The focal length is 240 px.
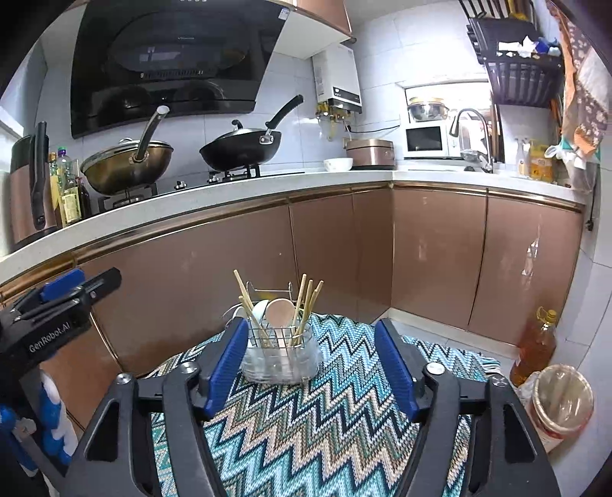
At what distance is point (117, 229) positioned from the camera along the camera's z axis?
1.124 feet

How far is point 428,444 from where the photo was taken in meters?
0.04

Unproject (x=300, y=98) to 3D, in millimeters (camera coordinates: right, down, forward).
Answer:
(-31, -468, 566)

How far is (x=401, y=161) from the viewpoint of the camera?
1430 mm

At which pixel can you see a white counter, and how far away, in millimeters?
[230,191], 504 millimeters

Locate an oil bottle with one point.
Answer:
(533,348)

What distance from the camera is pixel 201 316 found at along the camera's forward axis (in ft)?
1.68

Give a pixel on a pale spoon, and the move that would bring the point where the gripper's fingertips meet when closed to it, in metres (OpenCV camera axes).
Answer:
[281,314], offset (-0.047, 0.047, 0.229)

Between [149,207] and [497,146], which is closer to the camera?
[149,207]

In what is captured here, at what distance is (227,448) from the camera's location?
242mm

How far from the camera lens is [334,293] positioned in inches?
33.47

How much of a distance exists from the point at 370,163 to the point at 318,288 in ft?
3.99

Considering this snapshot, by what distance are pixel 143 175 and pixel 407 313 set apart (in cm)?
128.5

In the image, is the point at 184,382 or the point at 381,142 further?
the point at 381,142

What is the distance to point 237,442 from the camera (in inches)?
10.05

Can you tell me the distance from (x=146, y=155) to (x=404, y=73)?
1.64m

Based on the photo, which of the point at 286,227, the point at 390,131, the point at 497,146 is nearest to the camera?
the point at 286,227

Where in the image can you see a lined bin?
(562,401)

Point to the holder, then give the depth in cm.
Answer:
[281,354], 34.1 cm

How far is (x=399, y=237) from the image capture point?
106.4 cm

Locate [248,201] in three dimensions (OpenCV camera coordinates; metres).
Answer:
(-0.152, -0.142, 0.548)

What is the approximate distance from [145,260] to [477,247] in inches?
43.05
